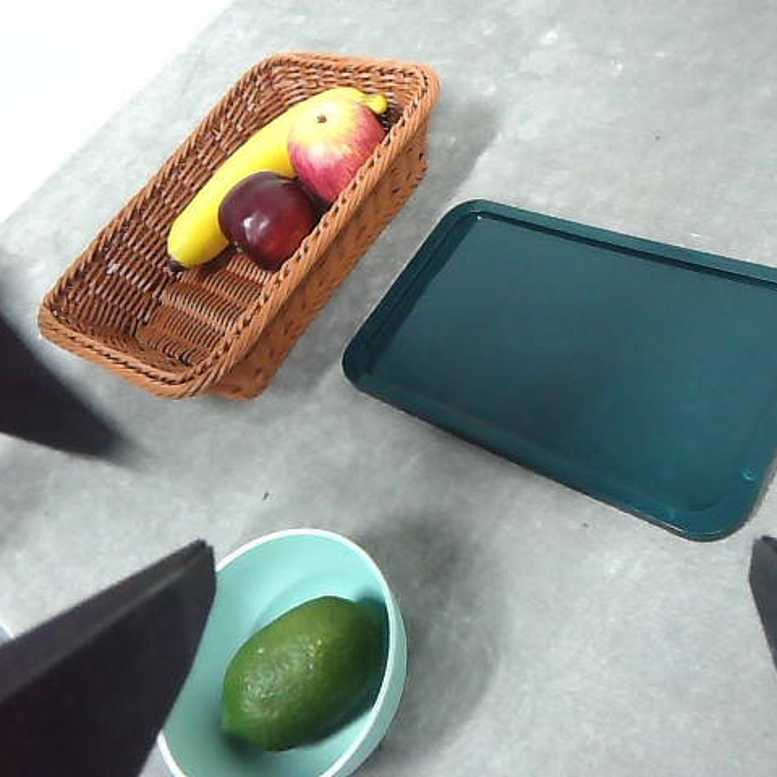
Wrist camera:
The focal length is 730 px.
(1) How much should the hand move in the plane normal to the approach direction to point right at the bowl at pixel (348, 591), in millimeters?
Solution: To line the gripper up with the bowl at pixel (348, 591) in its own frame, it should move 69 millimeters to the left and 163 millimeters down.
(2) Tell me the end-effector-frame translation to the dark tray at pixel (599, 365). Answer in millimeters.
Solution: Move 66 millimeters to the right, 66 millimeters down and 287 millimeters forward.
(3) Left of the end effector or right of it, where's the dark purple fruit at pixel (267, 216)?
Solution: Should be left.
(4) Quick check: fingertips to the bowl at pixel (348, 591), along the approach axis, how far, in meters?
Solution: 0.210 meters or so.
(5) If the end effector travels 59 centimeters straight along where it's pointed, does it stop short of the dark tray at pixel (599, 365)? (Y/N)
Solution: N
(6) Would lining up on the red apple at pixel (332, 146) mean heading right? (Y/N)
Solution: N
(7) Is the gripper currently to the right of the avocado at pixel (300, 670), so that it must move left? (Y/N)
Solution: Y
